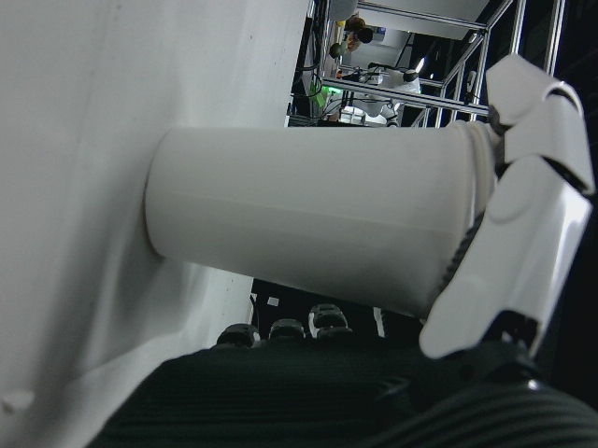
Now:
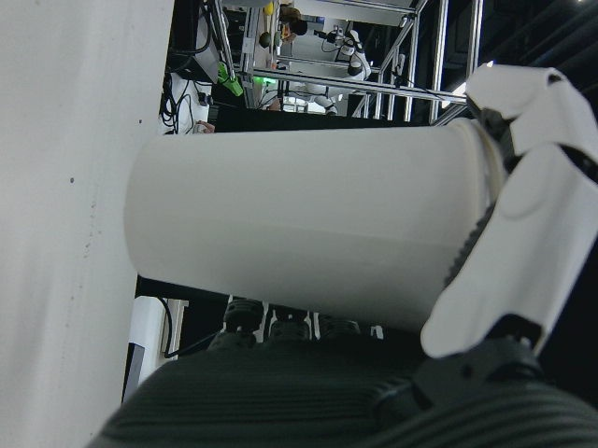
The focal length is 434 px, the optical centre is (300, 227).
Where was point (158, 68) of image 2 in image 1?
[289, 87]
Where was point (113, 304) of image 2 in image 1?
[241, 298]
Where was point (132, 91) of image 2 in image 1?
[276, 109]
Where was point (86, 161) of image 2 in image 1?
hidden
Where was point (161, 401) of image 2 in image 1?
on the gripper
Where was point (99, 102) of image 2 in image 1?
[261, 120]
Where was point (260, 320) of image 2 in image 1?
hidden
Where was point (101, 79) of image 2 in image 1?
[265, 100]
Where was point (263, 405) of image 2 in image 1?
on the gripper
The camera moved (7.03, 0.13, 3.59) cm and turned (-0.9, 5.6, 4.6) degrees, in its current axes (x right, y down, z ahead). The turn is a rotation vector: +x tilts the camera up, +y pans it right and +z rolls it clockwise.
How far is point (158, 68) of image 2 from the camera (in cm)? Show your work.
In image 1: (289, 87)
Lens distortion: small
Corrected for the turn = (289, 87) rotated by (0.9, -5.6, -4.6) degrees = (235, 81)
Disparity in x = 235 - 158 = 77 px
Pixels from centre = 235 - 300 = -65 px
Depth = (focal length × move right - pixels from centre × move ahead) / disparity = (434 × 7.03 - (-65) × 3.59) / 77 = (3051.02 - (-233.35)) / 77 = 3284.37 / 77 = 42.7 cm
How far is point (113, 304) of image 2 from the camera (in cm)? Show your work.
In image 1: (241, 298)
Lens distortion: small
Corrected for the turn = (241, 298) rotated by (0.9, -5.6, -4.6) degrees = (203, 298)
Disparity in x = 203 - 113 = 90 px
Pixels from centre = 203 - 300 = -97 px
Depth = (focal length × move right - pixels from centre × move ahead) / disparity = (434 × 7.03 - (-97) × 3.59) / 90 = (3051.02 - (-348.23)) / 90 = 3399.25 / 90 = 37.8 cm
